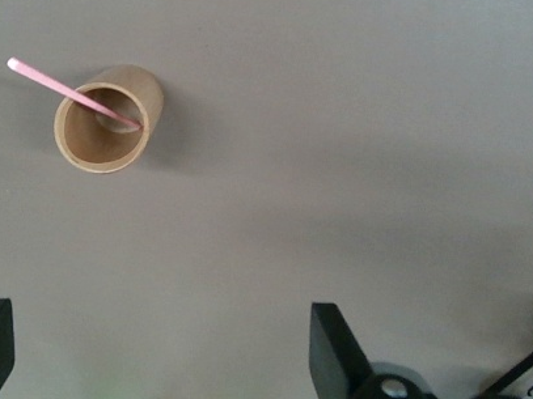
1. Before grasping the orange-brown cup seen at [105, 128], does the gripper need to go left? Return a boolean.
true
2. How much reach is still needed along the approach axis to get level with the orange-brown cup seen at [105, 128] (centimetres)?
38.2 cm
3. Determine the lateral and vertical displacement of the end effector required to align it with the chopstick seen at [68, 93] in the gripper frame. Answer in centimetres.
9.1 cm to the left, 6.0 cm up
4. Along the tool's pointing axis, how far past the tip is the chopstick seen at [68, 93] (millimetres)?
250 mm
